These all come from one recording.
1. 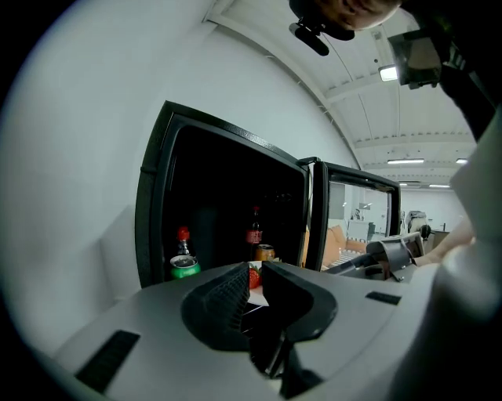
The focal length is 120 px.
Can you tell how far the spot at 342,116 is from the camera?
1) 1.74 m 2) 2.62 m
1)
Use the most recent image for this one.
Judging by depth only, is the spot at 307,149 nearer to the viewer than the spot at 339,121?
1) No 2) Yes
2)
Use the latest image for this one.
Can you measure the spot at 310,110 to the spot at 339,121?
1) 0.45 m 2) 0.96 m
2)
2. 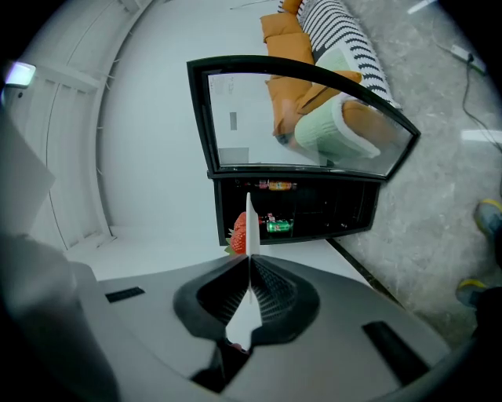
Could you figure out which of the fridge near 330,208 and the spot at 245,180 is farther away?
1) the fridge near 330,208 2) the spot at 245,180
1)
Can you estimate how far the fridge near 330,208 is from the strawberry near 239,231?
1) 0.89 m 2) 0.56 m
1)
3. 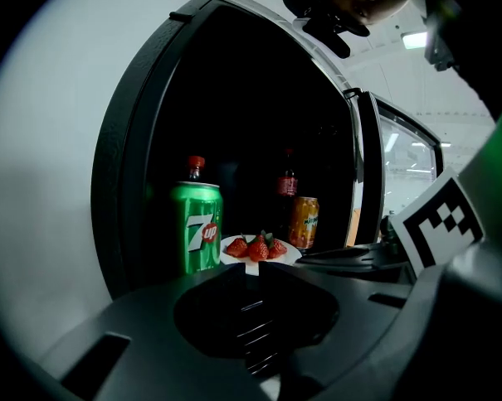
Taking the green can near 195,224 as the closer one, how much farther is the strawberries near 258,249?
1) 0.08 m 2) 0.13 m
1)
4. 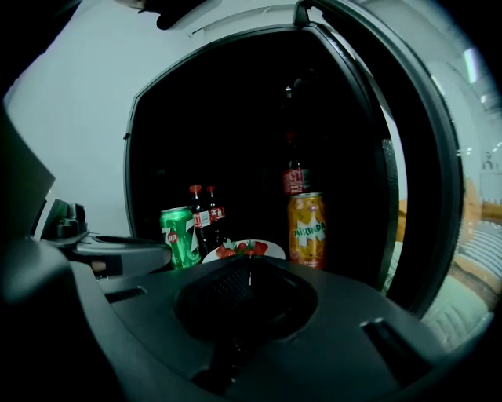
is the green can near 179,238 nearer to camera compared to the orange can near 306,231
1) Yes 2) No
2)
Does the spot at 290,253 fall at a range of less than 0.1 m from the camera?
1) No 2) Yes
1)
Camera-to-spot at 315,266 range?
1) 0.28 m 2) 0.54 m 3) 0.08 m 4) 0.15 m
4)
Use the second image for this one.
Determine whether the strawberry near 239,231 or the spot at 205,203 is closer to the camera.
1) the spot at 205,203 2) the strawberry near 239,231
2)
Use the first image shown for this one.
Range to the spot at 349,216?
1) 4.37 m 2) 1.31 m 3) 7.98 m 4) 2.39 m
4)
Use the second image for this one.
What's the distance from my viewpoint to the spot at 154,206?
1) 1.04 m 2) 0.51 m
1)
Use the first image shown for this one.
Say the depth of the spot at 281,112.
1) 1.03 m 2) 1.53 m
1)
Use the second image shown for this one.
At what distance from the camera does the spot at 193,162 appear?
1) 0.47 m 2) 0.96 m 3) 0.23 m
2)
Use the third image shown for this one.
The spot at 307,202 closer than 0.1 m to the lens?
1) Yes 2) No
2)
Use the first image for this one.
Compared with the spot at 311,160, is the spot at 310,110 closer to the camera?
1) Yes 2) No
2)
